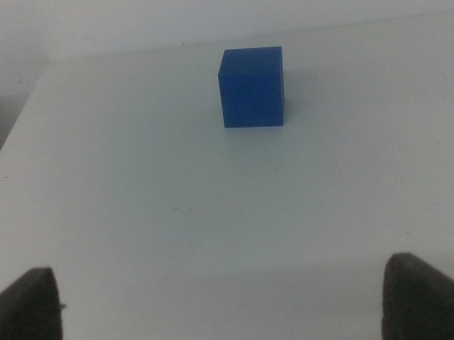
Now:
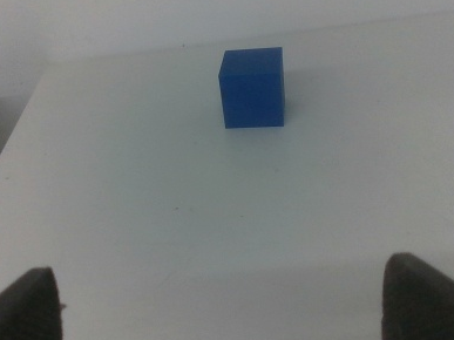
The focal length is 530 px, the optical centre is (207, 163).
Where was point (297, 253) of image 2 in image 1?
[296, 253]
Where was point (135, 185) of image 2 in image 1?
[134, 185]
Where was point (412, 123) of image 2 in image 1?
[412, 123]
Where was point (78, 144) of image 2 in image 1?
[76, 144]
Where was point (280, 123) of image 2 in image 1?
[280, 123]
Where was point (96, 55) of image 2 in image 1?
[95, 54]
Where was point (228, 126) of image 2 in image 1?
[227, 125]
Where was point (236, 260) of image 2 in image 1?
[235, 260]
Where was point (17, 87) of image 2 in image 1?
[15, 86]
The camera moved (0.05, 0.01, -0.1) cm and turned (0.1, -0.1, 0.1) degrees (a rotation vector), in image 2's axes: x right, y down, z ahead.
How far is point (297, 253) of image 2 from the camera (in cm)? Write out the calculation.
Match in image 1: (296, 253)
Lens distortion: small
With the camera's turn undone = (296, 253) rotated by (-0.1, 0.1, -0.1) degrees = (297, 254)
Disparity in y = 254 - 253 = 1 px, too small to triangulate
Depth by eye: about 31.5 cm
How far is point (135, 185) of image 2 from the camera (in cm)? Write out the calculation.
Match in image 1: (134, 185)
Lens distortion: small
With the camera's turn undone = (134, 185) rotated by (-0.1, 0.1, -0.1) degrees = (135, 186)
Disparity in y = 186 - 185 = 1 px, too small to triangulate
Depth by eye: about 39.4 cm
